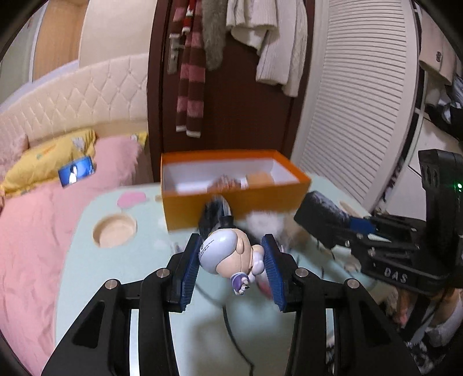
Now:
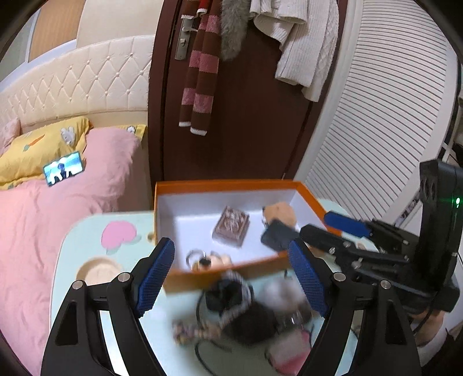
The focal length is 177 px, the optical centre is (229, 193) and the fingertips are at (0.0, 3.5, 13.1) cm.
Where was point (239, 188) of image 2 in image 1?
[227, 158]
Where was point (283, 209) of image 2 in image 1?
[262, 176]
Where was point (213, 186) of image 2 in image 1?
[208, 157]
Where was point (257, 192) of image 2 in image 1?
[242, 161]
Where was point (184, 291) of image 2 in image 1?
[183, 223]
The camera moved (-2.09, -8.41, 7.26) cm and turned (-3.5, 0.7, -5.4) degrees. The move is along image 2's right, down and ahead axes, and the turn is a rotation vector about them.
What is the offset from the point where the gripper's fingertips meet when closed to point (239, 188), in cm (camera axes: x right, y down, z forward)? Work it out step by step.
Same point in image 1: (227, 158)
Lens distortion: small
Without the rotation = (227, 158) rotated by (3.5, -0.7, 5.4) degrees = (229, 146)
Shift in y = 146 − 188 = -42 px
Pixels from centre = 146 − 193 = -47 px
Depth = (focal length × move down − pixels from centre × move ahead) / shift = (177 × (-8.41) − (-47) × 7.26) / (-42) = (-1488.57 − (-341.22)) / (-42) = -1147.35 / (-42) = 27.3 cm
Right of the camera = (x − centre x) × depth / focal length = (239 − 229) × 27.3 / 177 = 1.5 cm
Down from the camera = (y − centre y) × depth / focal length = (188 − 193) × 27.3 / 177 = -0.8 cm
From the fingertips = (right, down, depth) − fingertips = (1.5, -0.8, 27.3) − (0.0, 3.5, 13.1) = (1.5, -4.3, 14.2) cm
If I closed now, would that point be between the fingertips? no
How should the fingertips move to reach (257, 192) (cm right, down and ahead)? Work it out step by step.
Same point in image 1: (242, 161)
Lens distortion: small
Without the rotation = (242, 161) rotated by (3.5, -0.7, 5.4) degrees = (243, 151)
Shift in y = 151 − 192 = -41 px
Pixels from centre = 151 − 193 = -42 px
Depth = (focal length × move down − pixels from centre × move ahead) / shift = (177 × (-8.41) − (-42) × 7.26) / (-41) = (-1488.57 − (-304.92)) / (-41) = -1183.65 / (-41) = 28.9 cm
Right of the camera ≈ 4.7 cm
Down from the camera ≈ -0.3 cm
From the fingertips = (right, down, depth) − fingertips = (4.7, -0.3, 28.9) − (0.0, 3.5, 13.1) = (4.7, -3.8, 15.8) cm
If I closed now, would that point be between the fingertips? no
